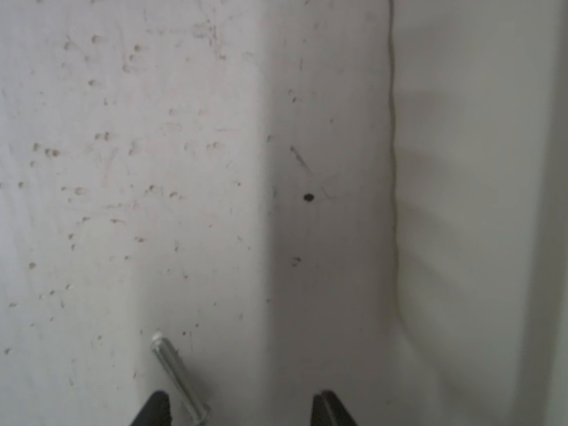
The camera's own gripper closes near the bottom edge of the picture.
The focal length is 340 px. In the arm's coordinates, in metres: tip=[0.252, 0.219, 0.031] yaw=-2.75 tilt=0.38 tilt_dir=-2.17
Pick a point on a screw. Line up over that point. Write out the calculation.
Screw: at (162, 348)
Going straight down, the gripper lands at: (220, 355)
Gap right in the picture ≈ -0.019 m
Gap up in the picture ≈ 0.007 m
Picture right, in the arm's axes = (cos(yaw), sin(yaw)) = (cos(-2.75), sin(-2.75)) = (-0.924, -0.382)
Picture up, in the arm's axes = (-sin(yaw), cos(yaw)) = (0.382, -0.924)
Move = gap right × picture right + gap up × picture up = -0.019 × (-0.924, -0.382) + 0.007 × (0.382, -0.924) = (0.020, 0.001) m
Target = tip + move = (0.252, 0.219) + (0.020, 0.001) = (0.272, 0.220) m
Distance to move = √(0.020² + 0.001²) = 0.02002 m
Lined up to begin with (within 0.02 m)? 0.02002 ≥ 0.02, so no
